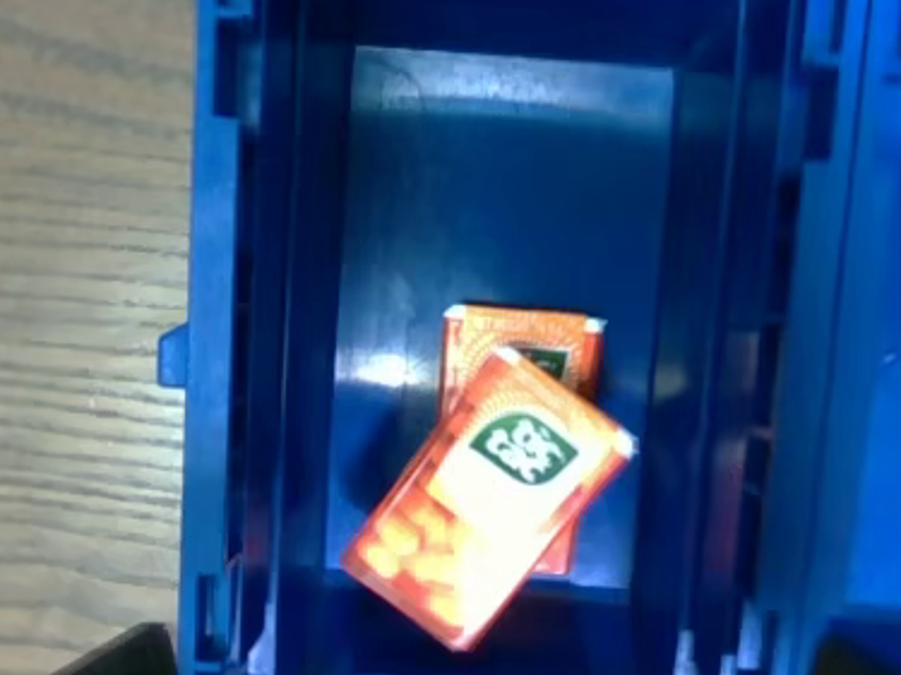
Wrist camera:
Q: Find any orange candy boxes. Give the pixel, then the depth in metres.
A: column 491, row 508, 0.154 m
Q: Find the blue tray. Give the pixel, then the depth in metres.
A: column 227, row 318, 0.108 m
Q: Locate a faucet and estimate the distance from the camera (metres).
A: I don't see a faucet.
